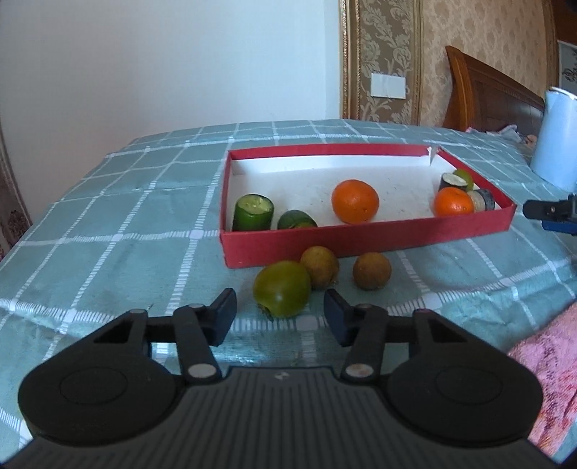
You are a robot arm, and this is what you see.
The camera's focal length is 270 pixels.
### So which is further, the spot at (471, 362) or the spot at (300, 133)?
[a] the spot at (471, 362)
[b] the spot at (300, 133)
b

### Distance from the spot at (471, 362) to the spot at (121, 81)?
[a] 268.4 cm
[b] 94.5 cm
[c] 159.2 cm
b

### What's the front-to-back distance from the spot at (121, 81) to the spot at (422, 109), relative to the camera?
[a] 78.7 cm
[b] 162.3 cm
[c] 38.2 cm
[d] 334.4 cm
c

